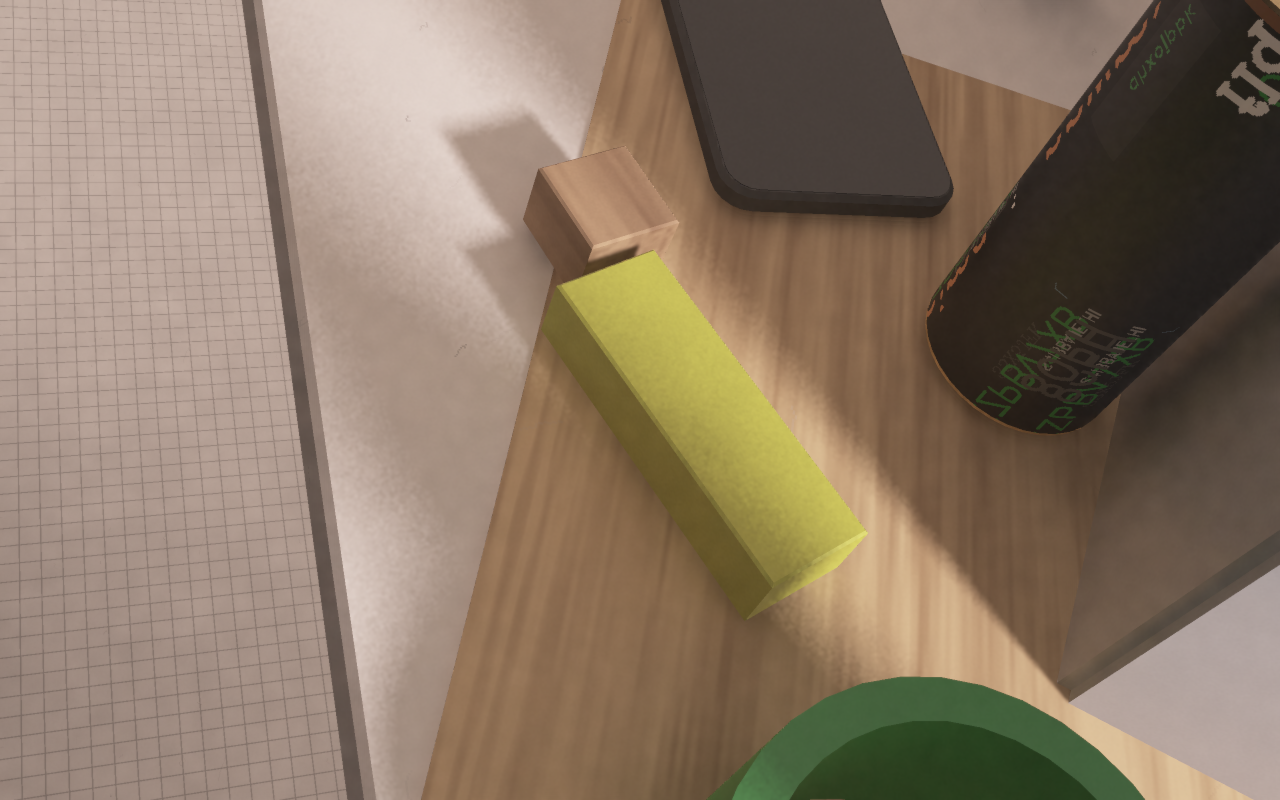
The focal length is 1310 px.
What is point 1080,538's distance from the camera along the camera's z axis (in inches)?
12.77

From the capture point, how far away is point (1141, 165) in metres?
0.267

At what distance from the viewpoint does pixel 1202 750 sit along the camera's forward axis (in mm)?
290

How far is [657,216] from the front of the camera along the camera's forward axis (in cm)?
31.6

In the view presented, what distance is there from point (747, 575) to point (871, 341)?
91mm

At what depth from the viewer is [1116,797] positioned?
0.232m

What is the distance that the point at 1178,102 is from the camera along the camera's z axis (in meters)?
0.255

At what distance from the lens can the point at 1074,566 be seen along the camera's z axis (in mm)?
319

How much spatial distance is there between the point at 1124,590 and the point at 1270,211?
87mm

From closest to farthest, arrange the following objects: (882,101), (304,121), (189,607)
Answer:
(304,121) → (882,101) → (189,607)

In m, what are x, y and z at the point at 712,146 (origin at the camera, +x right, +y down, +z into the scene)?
(0.020, -0.069, 0.354)

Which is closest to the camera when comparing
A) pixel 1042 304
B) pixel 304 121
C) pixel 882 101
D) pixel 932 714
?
pixel 932 714

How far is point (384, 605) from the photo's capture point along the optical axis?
26.7cm

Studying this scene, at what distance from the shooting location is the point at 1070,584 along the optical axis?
0.316m

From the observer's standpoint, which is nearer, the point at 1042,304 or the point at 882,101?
the point at 1042,304

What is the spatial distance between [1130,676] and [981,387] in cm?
8.0

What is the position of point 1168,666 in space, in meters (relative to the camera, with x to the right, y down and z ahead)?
(0.111, 0.056, 0.273)

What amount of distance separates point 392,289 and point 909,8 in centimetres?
21.3

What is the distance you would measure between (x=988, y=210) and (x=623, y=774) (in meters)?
0.207

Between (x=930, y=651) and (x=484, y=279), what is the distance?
0.137m

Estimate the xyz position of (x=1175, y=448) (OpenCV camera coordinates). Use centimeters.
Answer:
(12.4, 1.1, 30.1)

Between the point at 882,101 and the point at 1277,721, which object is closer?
the point at 1277,721
